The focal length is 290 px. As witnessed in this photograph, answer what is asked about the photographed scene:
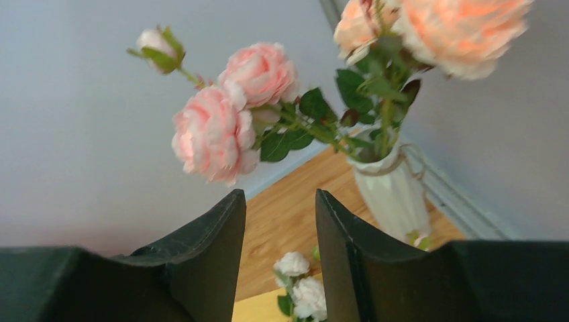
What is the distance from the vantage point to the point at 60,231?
2.234ft

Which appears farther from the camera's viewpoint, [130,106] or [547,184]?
[130,106]

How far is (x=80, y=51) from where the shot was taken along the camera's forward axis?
487mm

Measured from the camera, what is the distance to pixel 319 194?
0.445 ft

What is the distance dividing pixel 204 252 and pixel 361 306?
0.130 feet

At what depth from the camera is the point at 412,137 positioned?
61.8 cm

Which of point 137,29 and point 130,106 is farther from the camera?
point 130,106

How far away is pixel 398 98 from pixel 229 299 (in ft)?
0.716

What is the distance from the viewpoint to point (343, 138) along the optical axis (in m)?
0.326

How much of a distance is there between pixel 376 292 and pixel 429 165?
0.612 meters

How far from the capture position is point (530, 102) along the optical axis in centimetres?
26.1

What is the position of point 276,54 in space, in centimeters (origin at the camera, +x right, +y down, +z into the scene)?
(-0.4, -8.4, 23.1)

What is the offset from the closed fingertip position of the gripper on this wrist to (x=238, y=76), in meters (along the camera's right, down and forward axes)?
(-0.027, -0.081, 0.070)

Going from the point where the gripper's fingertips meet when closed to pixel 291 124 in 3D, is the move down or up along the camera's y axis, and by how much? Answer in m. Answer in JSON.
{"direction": "up", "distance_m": 0.049}

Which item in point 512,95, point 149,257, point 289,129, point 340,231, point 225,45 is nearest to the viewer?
point 149,257

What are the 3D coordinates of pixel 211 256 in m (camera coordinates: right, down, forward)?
(-0.019, 0.027, 0.079)

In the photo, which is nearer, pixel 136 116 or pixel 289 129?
pixel 289 129

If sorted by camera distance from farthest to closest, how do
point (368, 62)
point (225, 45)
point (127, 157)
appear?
point (127, 157)
point (225, 45)
point (368, 62)

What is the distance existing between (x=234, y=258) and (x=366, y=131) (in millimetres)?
238

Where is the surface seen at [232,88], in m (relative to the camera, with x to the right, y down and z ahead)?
(-0.034, -0.050, 0.200)

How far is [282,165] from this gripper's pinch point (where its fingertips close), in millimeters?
592

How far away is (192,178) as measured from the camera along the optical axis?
27.65 inches

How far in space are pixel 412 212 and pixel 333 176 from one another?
267 millimetres

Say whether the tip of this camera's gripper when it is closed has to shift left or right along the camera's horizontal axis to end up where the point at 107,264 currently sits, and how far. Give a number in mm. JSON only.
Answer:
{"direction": "left", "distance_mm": 18}

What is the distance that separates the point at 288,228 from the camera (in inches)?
25.33

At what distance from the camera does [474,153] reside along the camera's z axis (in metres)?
0.415

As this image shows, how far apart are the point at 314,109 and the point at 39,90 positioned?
51.6 centimetres
